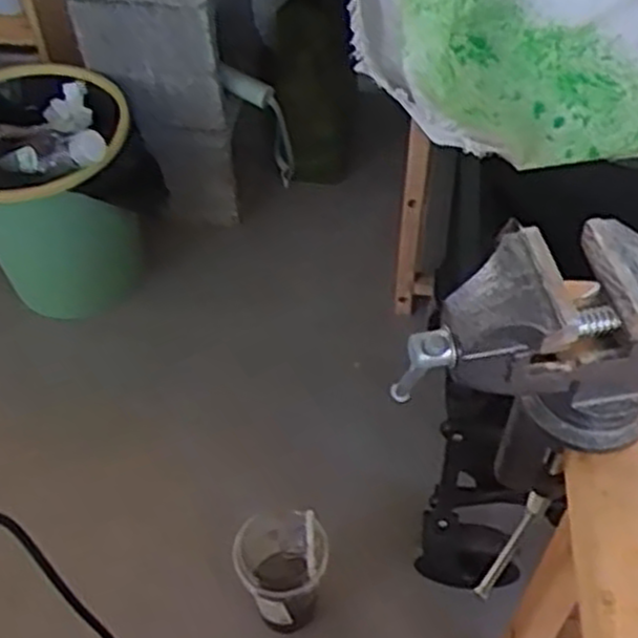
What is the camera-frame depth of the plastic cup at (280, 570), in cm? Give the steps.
Opposite edges: (284, 510), (284, 633)
True span across the line of sight ≈ 12.6 cm
Span in pixels = 633 - 510 = 123 px
Focal length ≈ 840 px
Distance from the camera = focal length × true span / span in pixels = 840 × 12.6 / 123 = 86.0 cm
